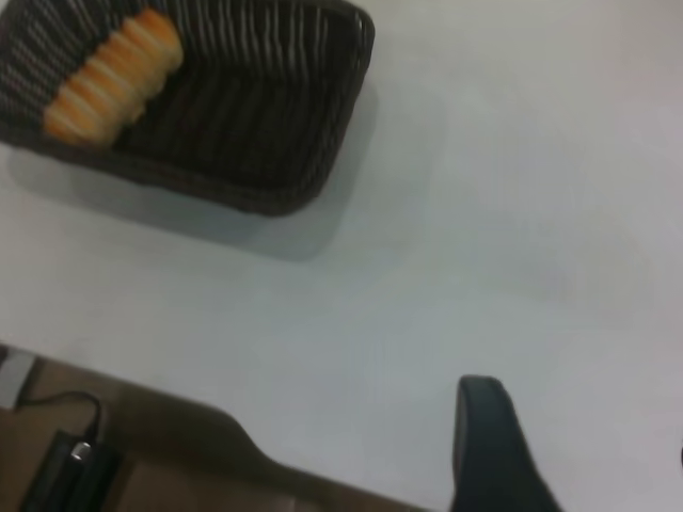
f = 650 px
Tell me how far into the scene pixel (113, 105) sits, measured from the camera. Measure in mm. roughly 538 millimeters
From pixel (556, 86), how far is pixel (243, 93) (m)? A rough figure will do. roughly 0.28 meters
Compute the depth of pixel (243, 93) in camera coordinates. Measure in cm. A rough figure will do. roughly 59 centimeters
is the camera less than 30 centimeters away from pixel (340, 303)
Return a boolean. false
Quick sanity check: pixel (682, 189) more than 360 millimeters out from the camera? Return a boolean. true
